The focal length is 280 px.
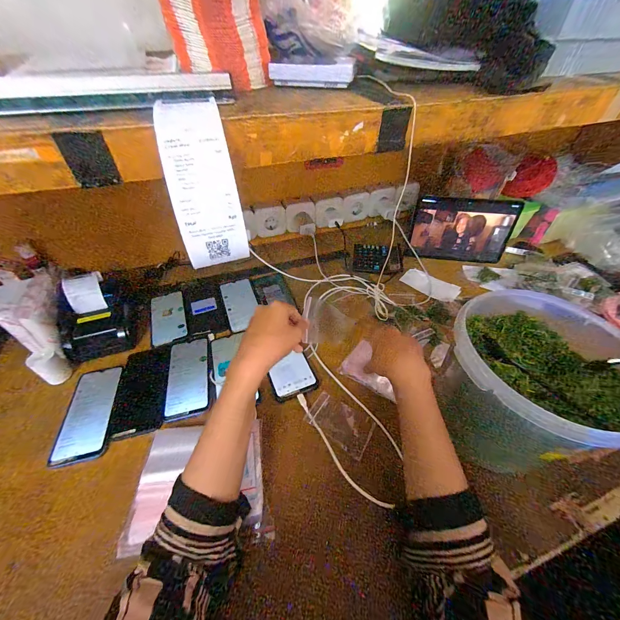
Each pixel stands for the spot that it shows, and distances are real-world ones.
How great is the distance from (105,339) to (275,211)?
1.584 ft

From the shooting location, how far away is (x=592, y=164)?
29.62 inches

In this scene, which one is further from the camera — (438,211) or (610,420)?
(438,211)

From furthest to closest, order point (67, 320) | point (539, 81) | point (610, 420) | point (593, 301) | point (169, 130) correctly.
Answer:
point (593, 301), point (67, 320), point (539, 81), point (610, 420), point (169, 130)

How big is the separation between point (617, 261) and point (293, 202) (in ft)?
2.55

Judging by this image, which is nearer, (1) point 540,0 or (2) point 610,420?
(2) point 610,420

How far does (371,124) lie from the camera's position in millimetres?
300

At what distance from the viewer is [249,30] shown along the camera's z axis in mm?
316

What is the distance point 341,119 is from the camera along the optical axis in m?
0.29

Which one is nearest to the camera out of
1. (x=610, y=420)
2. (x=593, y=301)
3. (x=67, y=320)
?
(x=610, y=420)

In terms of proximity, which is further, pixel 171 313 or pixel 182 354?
pixel 171 313

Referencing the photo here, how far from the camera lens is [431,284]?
682 mm

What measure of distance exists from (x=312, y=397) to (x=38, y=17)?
0.84m

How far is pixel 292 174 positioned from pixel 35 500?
76.1cm

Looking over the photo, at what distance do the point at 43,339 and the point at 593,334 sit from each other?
858mm

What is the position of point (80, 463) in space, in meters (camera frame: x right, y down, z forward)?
(-0.336, 0.224, 0.407)

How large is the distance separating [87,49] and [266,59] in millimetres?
524

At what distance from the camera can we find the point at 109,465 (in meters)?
0.42

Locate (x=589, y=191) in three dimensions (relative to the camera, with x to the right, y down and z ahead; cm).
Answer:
(76.0, -32.2, 75.7)

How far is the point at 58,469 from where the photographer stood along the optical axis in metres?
0.40

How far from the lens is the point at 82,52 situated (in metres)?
0.57

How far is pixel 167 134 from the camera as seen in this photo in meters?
0.24

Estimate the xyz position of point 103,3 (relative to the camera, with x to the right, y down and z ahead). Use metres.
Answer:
(-0.425, -0.631, 0.573)
